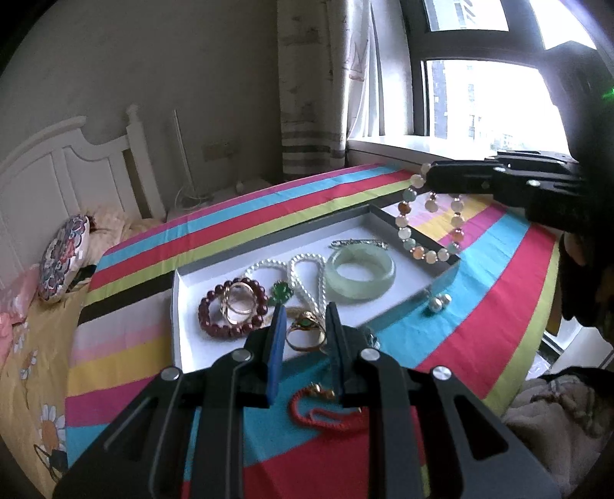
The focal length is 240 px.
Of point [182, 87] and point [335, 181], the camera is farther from point [182, 87].
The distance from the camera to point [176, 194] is 38.8 inches.
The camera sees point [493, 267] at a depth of 9.5 inches.
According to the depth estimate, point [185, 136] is 34.9 inches from the camera.
